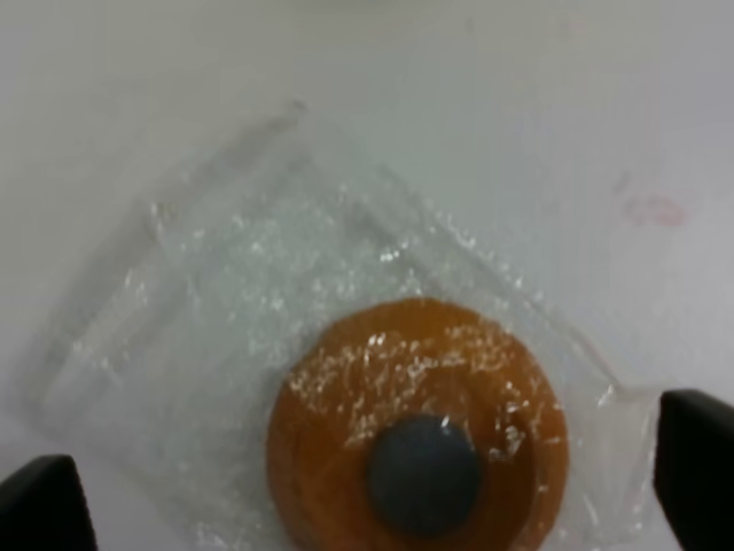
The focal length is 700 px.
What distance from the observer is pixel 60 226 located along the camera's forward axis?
185mm

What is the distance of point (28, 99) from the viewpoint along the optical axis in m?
0.19

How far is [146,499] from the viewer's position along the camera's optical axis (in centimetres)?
17.5

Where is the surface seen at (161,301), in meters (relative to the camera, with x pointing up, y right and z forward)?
(-0.008, -0.053, 0.182)

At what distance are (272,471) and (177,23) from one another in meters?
0.12

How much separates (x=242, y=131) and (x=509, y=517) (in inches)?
4.59

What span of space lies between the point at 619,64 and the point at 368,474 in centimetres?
12.6

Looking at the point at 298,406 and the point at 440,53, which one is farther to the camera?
the point at 440,53

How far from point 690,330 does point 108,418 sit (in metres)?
0.15

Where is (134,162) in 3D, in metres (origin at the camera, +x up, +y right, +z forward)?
(0.029, -0.062, 0.187)

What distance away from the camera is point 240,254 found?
0.18m

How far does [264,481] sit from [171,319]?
0.156ft

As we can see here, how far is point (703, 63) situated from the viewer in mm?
188

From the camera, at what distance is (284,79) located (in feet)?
0.62

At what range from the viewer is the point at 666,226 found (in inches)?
7.18

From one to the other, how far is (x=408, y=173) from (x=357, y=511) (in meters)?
0.09

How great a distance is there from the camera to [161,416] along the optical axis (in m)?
0.18

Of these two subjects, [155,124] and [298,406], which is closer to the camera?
[298,406]

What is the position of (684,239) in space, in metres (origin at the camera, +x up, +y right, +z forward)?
(0.008, 0.082, 0.182)

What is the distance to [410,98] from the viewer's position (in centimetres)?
18.8
